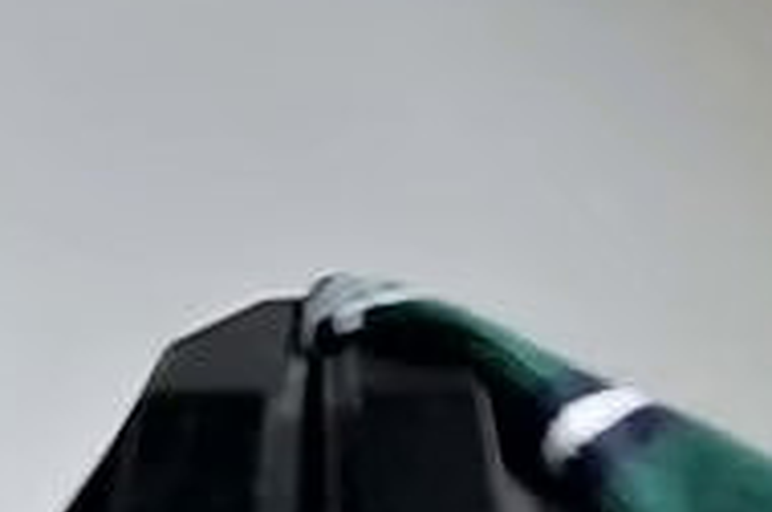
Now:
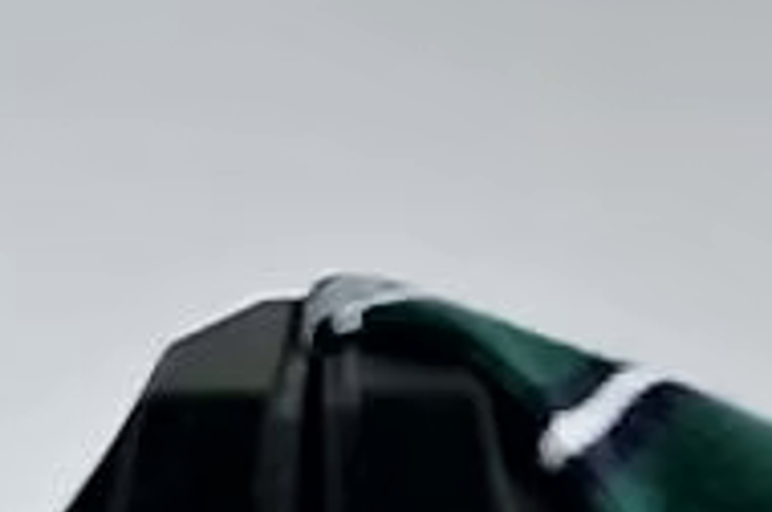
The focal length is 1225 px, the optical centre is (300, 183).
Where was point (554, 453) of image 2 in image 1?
on the gripper
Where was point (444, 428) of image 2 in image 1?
on the gripper
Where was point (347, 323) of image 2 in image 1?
on the gripper
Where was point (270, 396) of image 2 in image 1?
on the gripper
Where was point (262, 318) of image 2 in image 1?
on the gripper
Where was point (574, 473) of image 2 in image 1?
on the gripper
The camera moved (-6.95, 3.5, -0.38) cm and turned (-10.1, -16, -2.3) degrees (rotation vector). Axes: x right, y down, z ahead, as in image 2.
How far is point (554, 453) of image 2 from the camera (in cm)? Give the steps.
In image 1: it moves with the camera, so can't triangulate
Depth by eye ≈ 6.8 cm
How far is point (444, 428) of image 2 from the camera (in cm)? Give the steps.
In image 1: it moves with the camera, so can't triangulate
Depth by eye ≈ 7.0 cm
